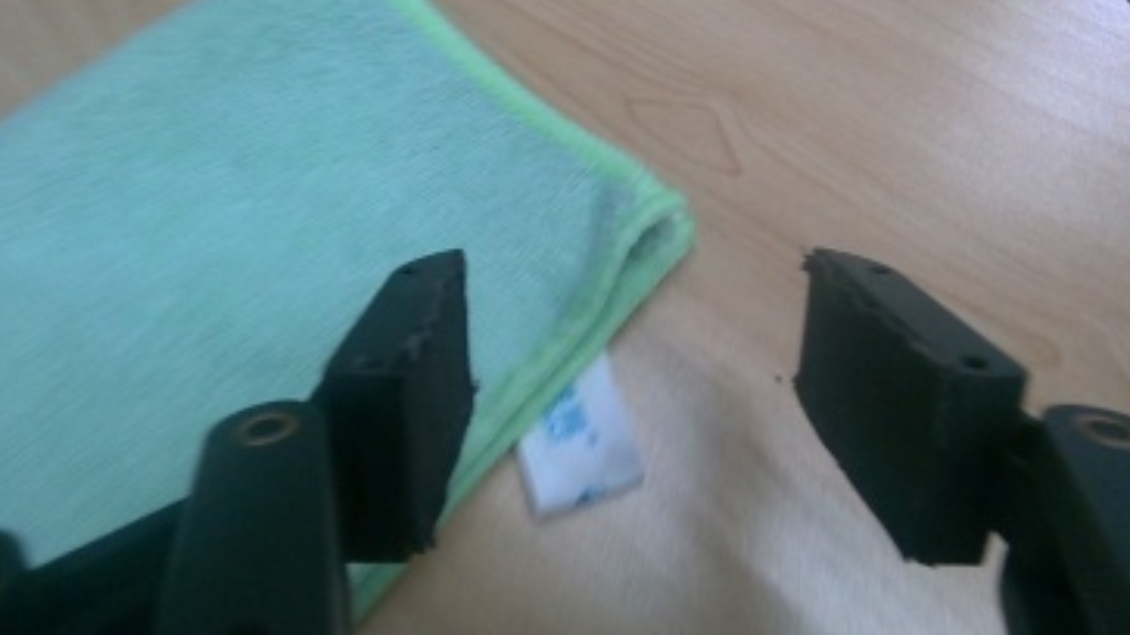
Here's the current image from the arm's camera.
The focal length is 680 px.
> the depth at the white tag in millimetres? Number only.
124
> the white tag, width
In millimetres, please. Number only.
22
